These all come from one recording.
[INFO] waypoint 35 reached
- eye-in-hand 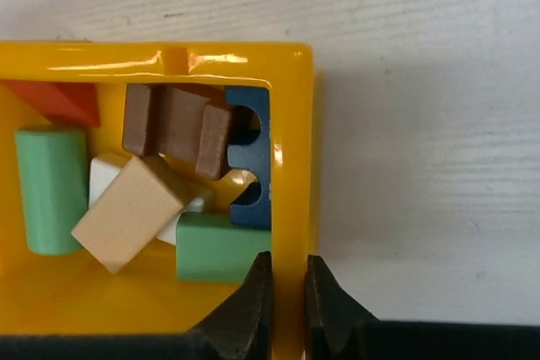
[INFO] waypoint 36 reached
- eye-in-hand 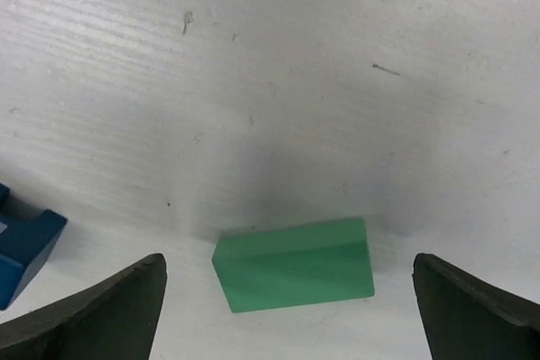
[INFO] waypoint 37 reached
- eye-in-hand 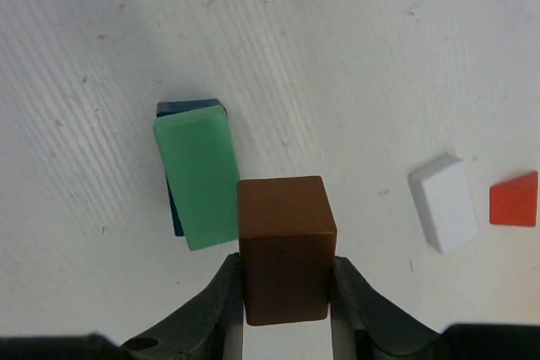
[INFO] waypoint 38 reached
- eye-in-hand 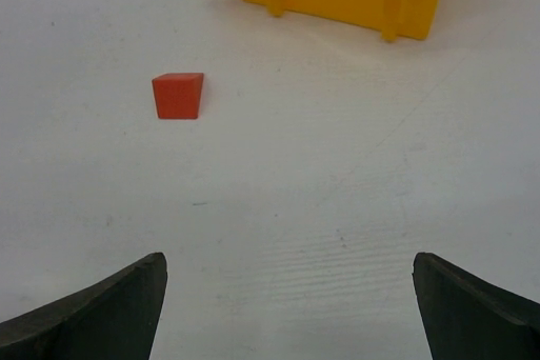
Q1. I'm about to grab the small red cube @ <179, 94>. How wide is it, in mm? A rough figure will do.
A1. About 33 mm

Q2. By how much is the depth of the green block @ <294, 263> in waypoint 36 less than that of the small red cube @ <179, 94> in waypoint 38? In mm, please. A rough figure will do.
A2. 136 mm

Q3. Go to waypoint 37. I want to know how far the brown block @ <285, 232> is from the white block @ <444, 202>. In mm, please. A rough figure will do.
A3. About 162 mm

